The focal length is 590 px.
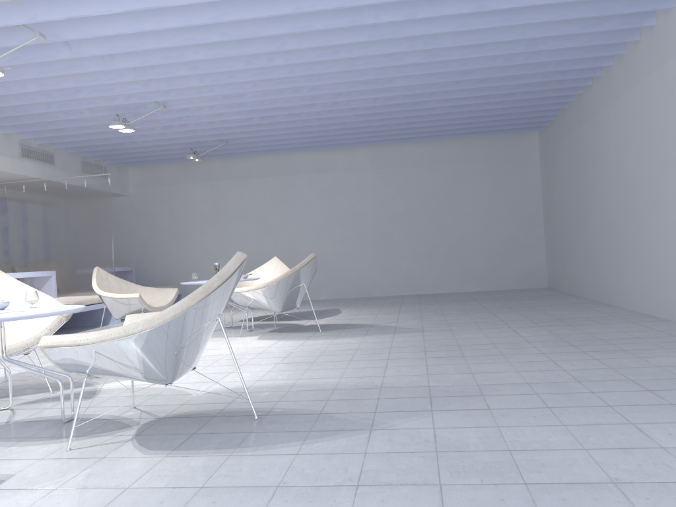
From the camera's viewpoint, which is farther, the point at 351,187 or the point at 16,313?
the point at 351,187

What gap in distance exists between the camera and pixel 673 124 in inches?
183

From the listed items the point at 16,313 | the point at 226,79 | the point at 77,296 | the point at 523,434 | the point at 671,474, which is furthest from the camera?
the point at 77,296

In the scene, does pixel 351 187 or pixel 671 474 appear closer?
pixel 671 474

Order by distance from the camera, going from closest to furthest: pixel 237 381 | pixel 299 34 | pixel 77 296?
pixel 237 381 < pixel 299 34 < pixel 77 296

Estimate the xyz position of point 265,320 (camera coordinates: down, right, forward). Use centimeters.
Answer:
(80, -86, 696)

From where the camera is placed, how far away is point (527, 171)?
31.1 feet

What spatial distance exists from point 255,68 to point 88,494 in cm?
454

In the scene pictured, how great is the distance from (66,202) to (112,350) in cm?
622

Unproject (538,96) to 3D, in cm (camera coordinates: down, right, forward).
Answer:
(-188, 239, 698)

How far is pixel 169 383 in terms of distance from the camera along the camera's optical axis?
8.11 ft

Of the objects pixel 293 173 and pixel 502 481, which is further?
pixel 293 173

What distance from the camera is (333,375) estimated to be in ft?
11.5

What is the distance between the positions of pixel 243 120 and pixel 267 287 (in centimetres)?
296

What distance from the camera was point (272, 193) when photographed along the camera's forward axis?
394 inches

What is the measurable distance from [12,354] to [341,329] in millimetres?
2983

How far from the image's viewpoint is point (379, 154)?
9774mm

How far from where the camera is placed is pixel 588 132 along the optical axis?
681 cm

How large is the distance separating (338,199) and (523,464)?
26.8 ft

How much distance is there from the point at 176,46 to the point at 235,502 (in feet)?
12.8

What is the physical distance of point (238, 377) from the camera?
11.8 ft

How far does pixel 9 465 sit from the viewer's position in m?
2.19

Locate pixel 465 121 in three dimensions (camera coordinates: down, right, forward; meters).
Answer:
(-1.84, 1.76, 8.12)
